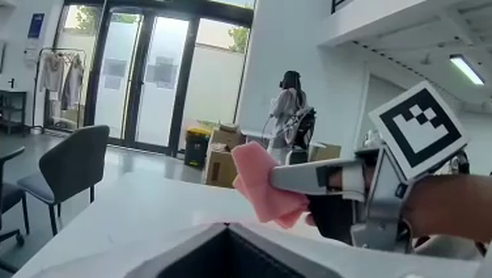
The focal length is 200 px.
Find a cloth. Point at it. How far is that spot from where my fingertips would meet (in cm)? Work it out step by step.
Where the fingertips would meet: at (237, 218), depth: about 11.0 cm
Cloth: at (264, 181), depth: about 21.9 cm
Forward = object depth - fingertip depth = 21.9 - 11.0 = 10.9 cm
Right of the fingertips: about 3.9 cm
Down from the fingertips: about 0.8 cm
Total distance = sqrt(forward^2 + right^2 + down^2) = sqrt(10.9^2 + 3.9^2 + 0.8^2) = 11.6 cm
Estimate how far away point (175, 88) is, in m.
3.092
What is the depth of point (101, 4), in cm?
274.5
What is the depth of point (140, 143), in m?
3.122
